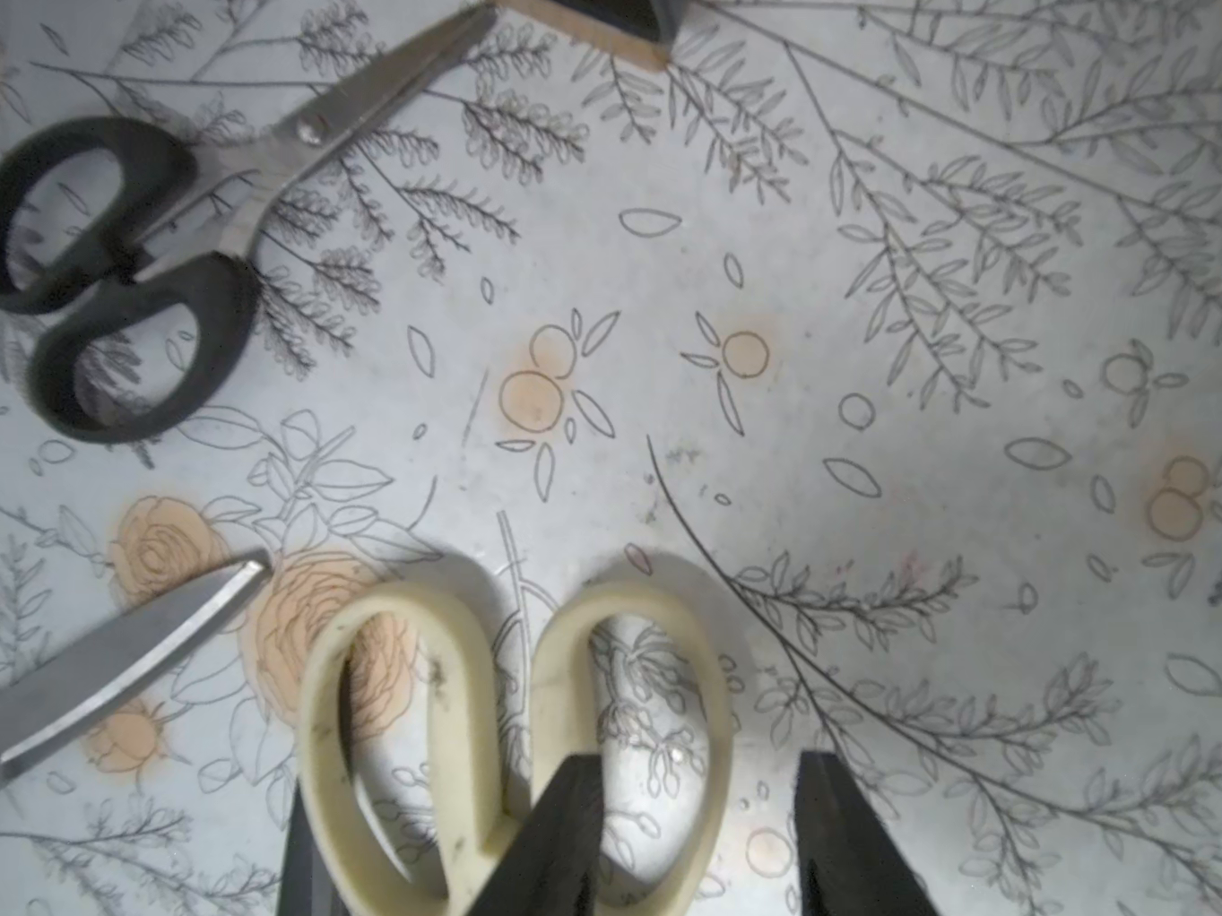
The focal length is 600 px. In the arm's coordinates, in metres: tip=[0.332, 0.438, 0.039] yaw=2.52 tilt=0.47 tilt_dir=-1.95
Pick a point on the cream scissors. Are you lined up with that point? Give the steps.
Cream scissors: pixel (325, 743)
Where the gripper would land: (713, 729)
Gap right in the image ≈ -0.081 m
Gap up in the image ≈ -0.007 m
Image right, in the arm's axes = (cos(yaw), sin(yaw)) = (cos(2.52), sin(2.52)) = (-0.813, 0.582)
Image up, in the arm's axes = (-sin(yaw), cos(yaw)) = (-0.582, -0.813)
Move = gap right × image right + gap up × image up = -0.081 × (-0.813, 0.582) + (-0.007) × (-0.582, -0.813) = (0.070, -0.041) m
Target = tip + move = (0.332, 0.438) + (0.070, -0.041) = (0.402, 0.397) m
Distance to move = √(0.070² + (-0.041)²) = 0.081 m
Lined up (within 0.02 m)? 0.081 ≥ 0.02, so no
